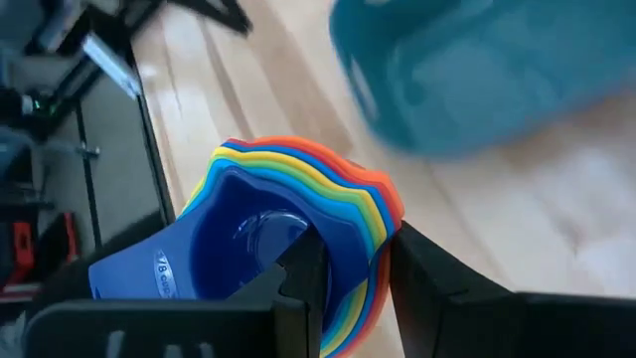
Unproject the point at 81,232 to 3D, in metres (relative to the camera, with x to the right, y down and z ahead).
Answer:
(-1.355, 0.290, 1.807)

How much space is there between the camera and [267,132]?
1.108 ft

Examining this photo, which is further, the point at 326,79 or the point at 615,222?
the point at 326,79

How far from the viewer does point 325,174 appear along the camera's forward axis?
0.291 feet

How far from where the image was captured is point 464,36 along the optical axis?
0.252 meters

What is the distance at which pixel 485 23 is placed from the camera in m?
0.246

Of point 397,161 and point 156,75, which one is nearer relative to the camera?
point 397,161

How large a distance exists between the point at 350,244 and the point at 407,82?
0.727 feet

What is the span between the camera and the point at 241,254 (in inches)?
4.10

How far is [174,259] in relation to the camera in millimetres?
102

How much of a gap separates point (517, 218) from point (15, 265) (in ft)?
7.454

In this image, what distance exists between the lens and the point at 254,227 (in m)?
0.105

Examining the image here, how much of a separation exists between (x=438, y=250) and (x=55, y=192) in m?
2.657

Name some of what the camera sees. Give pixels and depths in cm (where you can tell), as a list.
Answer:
- orange cup (380,180)
- dark blue cup (234,244): 10.3 cm

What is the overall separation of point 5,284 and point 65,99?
5.742 feet

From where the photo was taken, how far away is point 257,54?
368 mm

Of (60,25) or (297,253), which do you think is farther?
(60,25)

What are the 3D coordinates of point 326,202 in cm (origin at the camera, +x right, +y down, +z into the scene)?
(0.1, 0.6, 8.5)
